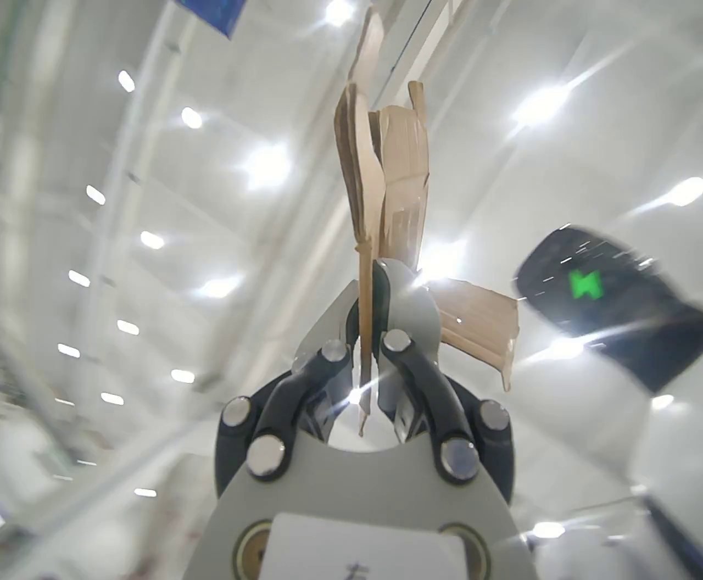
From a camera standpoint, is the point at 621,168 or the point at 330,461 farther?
the point at 621,168

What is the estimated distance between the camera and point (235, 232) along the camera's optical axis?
13.517 ft

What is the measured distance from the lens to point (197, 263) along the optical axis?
4.202 metres

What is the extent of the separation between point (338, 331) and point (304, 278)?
13.488ft

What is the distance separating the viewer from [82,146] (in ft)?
9.882

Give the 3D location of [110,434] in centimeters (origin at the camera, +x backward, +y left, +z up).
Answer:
(-448.2, 461.0, -279.9)

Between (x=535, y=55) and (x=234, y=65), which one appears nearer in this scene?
(x=535, y=55)

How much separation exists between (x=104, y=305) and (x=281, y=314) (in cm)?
284.2

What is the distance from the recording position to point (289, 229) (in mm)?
4214

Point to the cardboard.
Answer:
(388, 168)

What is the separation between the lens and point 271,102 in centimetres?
343.0

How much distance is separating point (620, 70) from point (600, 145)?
0.787 meters

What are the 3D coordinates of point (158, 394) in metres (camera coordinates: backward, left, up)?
(-4.767, 3.790, -2.103)

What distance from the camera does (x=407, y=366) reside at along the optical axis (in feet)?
0.267

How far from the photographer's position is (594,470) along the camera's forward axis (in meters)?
3.399

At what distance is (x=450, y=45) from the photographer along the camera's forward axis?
10.134 ft

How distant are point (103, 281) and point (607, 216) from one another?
6774mm

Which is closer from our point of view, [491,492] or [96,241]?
[491,492]
